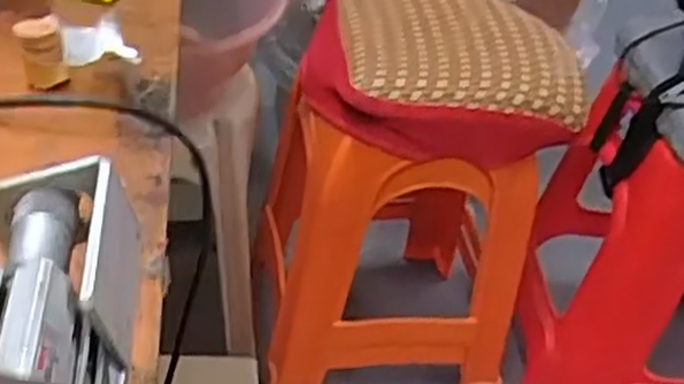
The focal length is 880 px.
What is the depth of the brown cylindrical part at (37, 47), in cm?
50.4
